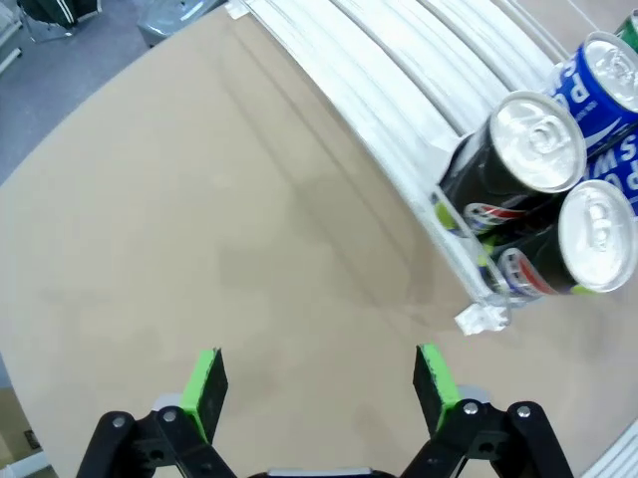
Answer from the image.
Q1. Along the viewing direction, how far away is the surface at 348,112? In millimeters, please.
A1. 272

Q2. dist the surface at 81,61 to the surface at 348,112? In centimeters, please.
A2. 189.4

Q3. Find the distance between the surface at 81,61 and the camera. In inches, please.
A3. 55.3

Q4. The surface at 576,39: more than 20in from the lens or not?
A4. Nope

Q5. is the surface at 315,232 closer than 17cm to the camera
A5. Nope

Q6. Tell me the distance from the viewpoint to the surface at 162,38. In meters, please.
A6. 0.891

